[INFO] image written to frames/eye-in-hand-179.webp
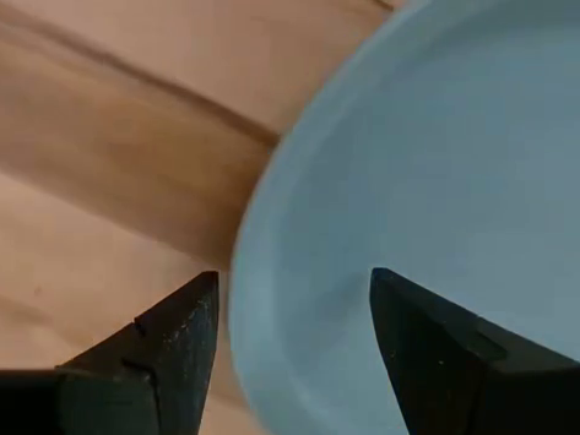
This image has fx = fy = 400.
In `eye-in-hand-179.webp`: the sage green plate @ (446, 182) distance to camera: 11.4cm
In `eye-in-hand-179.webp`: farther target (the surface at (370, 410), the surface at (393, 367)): The surface at (370, 410)
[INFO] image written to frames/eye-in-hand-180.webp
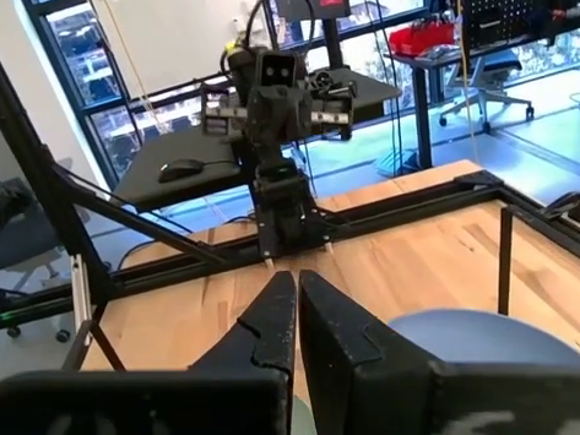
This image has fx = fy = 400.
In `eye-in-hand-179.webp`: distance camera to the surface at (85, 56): 9.6cm
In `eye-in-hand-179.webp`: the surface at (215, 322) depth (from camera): 9.6cm
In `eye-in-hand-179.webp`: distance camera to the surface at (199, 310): 7.9cm
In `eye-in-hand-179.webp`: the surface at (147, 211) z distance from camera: 11.6cm
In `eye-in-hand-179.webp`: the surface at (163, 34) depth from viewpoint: 9.5cm
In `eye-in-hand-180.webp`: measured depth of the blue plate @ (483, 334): 37.1cm
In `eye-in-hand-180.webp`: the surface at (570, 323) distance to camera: 46.9cm
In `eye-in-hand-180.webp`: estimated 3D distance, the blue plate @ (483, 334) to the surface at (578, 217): 38.0cm
